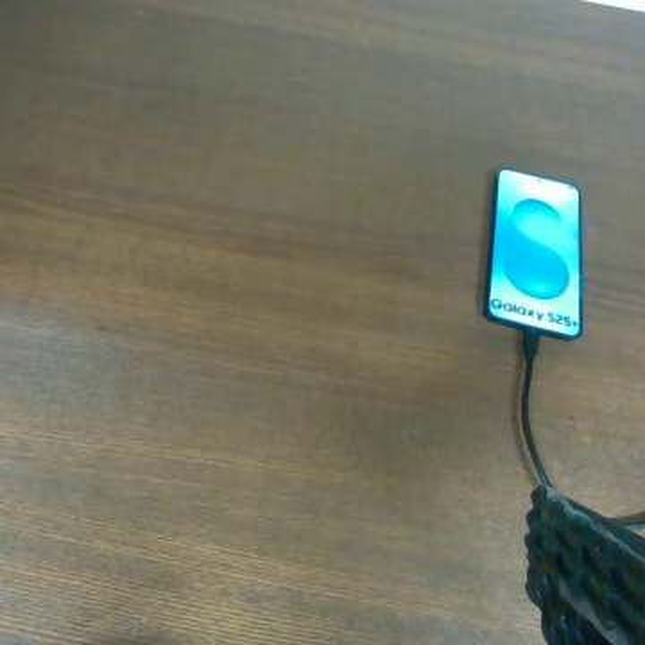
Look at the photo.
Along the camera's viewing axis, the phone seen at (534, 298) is 45.9 cm out.
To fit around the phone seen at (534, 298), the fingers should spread 7.7 cm.
